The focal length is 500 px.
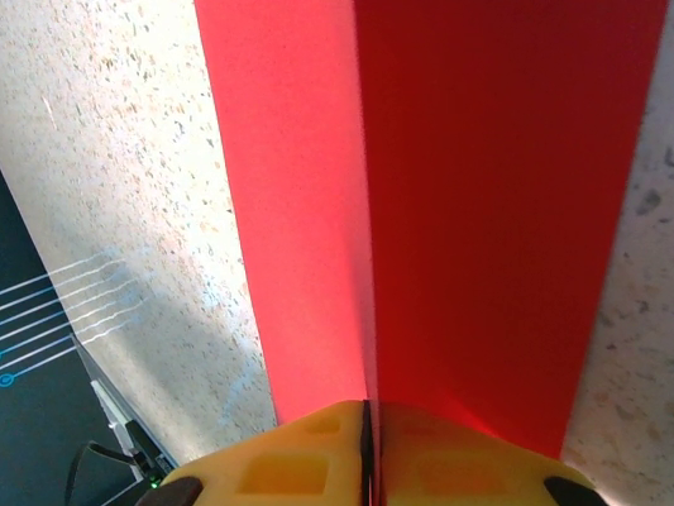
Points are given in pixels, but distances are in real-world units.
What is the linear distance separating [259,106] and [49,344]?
679 millimetres

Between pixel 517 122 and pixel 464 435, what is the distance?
46mm

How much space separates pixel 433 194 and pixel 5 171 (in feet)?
1.897

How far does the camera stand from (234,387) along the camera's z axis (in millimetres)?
217

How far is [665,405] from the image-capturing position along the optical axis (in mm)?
67

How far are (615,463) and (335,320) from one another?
0.216 feet

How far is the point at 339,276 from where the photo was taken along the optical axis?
112mm

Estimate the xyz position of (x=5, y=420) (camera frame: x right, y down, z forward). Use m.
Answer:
(-0.427, 0.216, 0.662)

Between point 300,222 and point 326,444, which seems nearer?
point 326,444

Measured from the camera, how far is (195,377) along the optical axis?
26.2 centimetres

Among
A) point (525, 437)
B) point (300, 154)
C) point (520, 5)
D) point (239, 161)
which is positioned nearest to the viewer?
point (520, 5)

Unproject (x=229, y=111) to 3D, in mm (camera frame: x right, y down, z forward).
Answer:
(-26, -35, 123)

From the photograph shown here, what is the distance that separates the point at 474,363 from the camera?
0.260ft

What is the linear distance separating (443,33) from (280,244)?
0.080m

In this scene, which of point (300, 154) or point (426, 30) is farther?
point (300, 154)

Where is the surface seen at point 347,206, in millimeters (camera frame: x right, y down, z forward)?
(2, -9, 99)

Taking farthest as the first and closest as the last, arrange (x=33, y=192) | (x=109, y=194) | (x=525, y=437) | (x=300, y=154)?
(x=33, y=192)
(x=109, y=194)
(x=300, y=154)
(x=525, y=437)

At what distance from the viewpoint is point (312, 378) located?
14.8 centimetres

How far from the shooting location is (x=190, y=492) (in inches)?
2.39

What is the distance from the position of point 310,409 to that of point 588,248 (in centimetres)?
11.6

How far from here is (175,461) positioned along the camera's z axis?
1.443 feet

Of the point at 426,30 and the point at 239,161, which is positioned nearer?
the point at 426,30

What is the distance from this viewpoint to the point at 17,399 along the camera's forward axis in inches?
26.09
